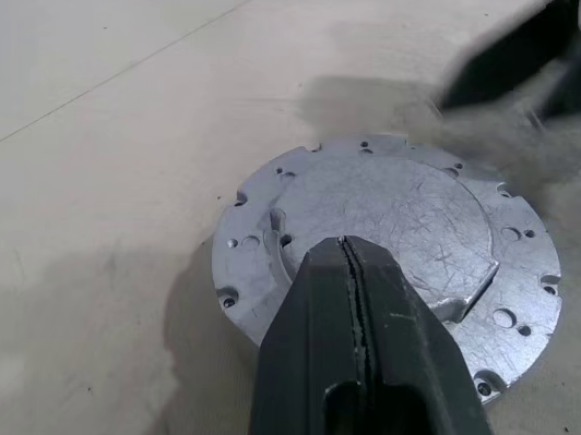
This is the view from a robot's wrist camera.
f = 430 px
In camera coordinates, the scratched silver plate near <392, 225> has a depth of 0.122 m.
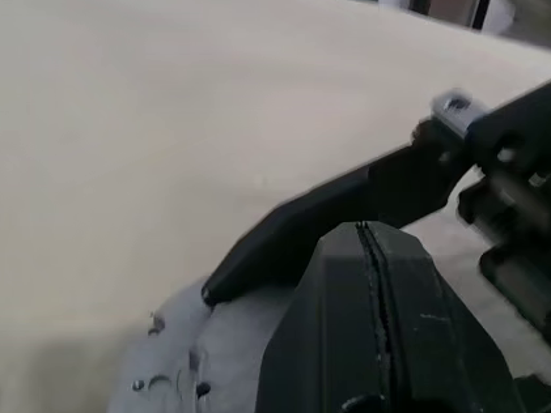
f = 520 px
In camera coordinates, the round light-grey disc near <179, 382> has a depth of 0.124 m.
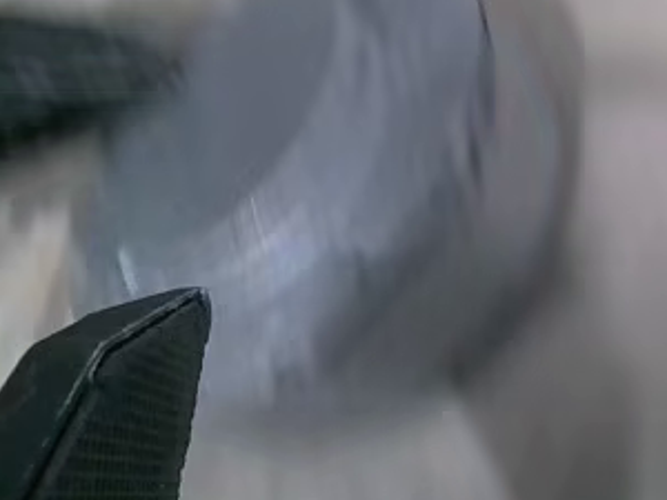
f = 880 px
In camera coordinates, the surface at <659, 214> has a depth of 0.137 m.
